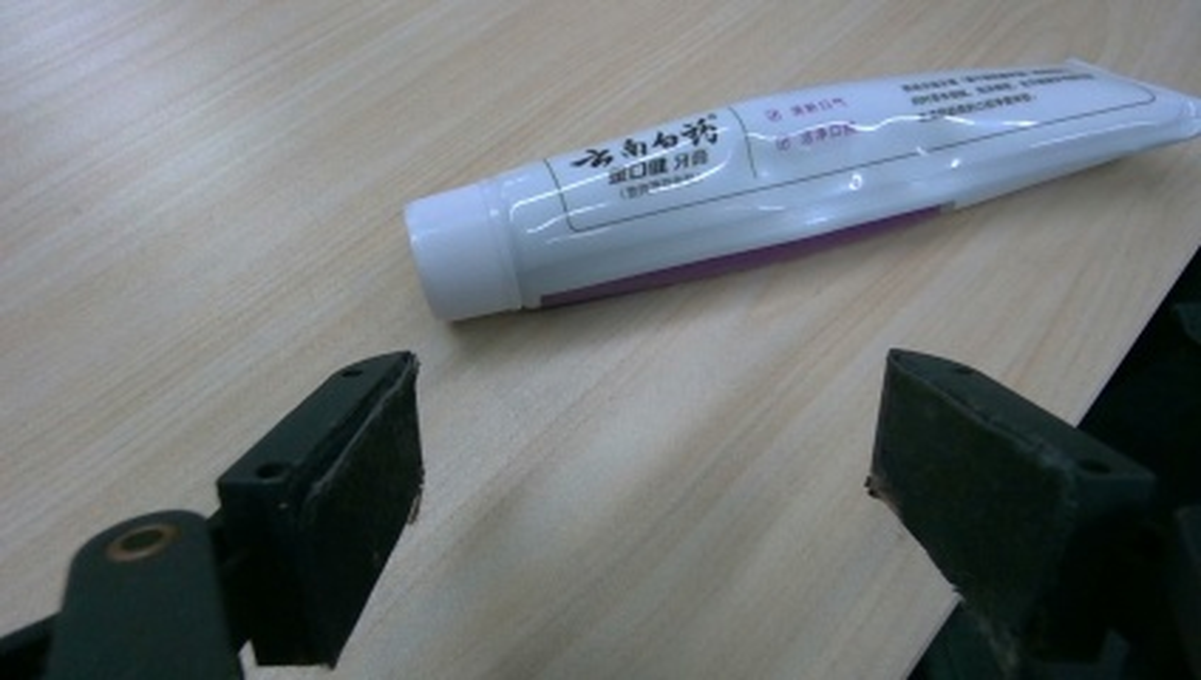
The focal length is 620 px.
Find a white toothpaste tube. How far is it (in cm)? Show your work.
Pixel: (712, 194)
Edges: (785, 94), (822, 242)
Apparent size = √((822 − 785)² + (242 − 94)²) = 153 px
Actual size ≈ 3.5 cm
Distance = focal length × actual size / apparent size = 620 × 3.5 / 153 = 14.2 cm
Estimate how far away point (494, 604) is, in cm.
11.5
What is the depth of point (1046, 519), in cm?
6.3
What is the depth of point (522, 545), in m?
0.120
